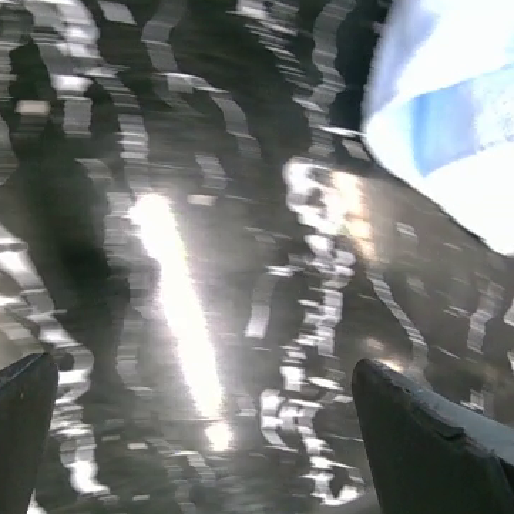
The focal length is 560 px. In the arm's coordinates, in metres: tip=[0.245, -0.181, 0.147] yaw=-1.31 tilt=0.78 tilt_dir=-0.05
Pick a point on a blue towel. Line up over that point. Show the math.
Blue towel: pixel (483, 144)
Spot straight below the gripper: (126, 302)
Error right in the picture ≈ 0.184 m
Error up in the picture ≈ 0.084 m
Picture right, in the arm's axes = (cos(yaw), sin(yaw)) = (cos(-1.31), sin(-1.31)) = (0.258, -0.966)
Picture up, in the arm's axes = (-sin(yaw), cos(yaw)) = (0.966, 0.258)
Move = error right · picture right + error up · picture up = 0.184 · (0.258, -0.966) + 0.084 · (0.966, 0.258) = (0.129, -0.156) m
Target = tip + move = (0.245, -0.181) + (0.129, -0.156) = (0.374, -0.337) m
Distance to move = √(0.129² + (-0.156)²) = 0.202 m
Lined up before moving (within 0.02 m)? 0.202 ≥ 0.02, so no
